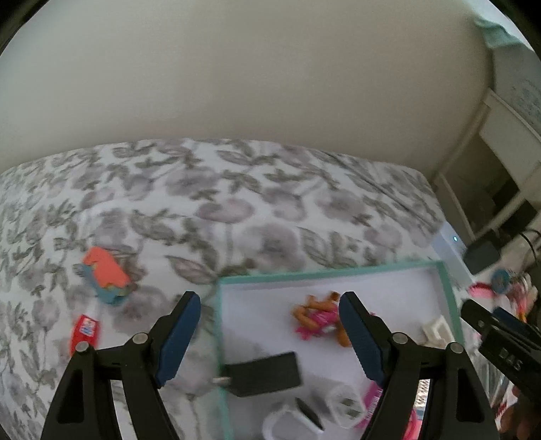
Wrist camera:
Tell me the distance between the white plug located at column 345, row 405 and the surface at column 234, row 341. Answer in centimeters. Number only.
11.6
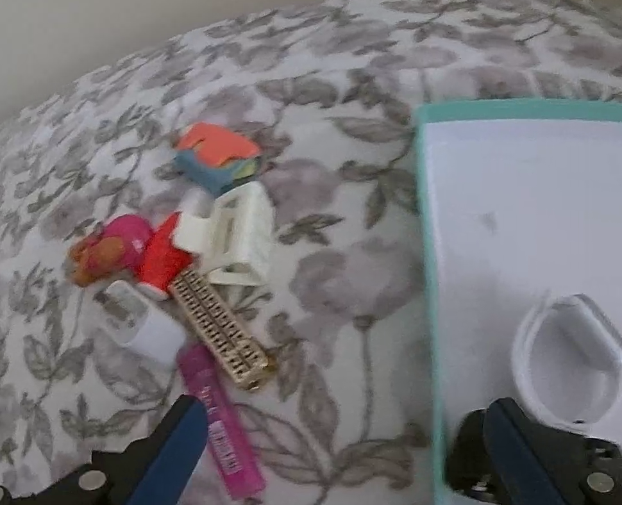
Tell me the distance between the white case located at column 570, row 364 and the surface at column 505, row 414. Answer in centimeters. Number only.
8.6
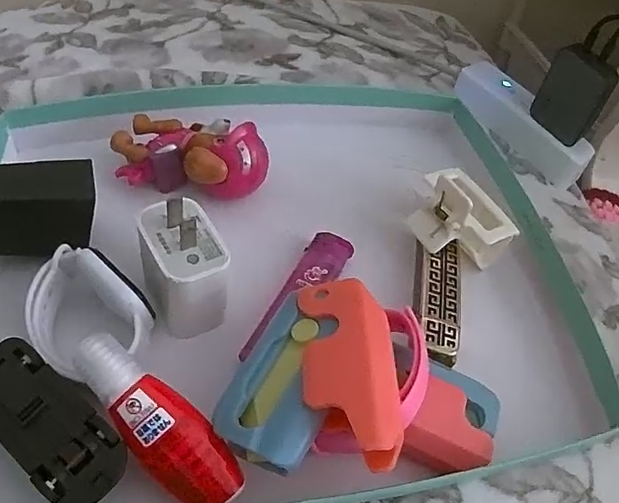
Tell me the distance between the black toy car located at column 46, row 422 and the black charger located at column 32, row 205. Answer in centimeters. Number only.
9.3
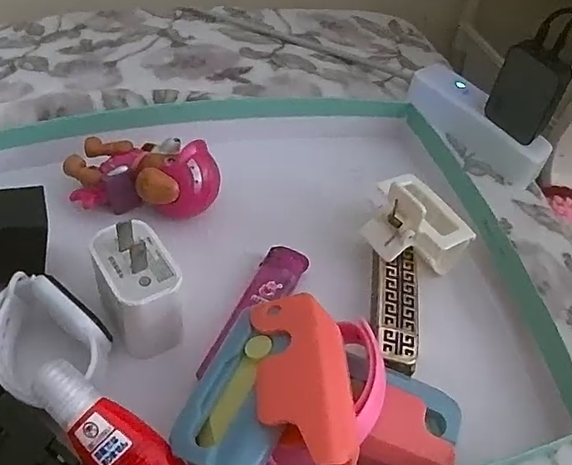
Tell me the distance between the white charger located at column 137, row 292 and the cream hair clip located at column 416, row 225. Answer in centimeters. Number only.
13.4
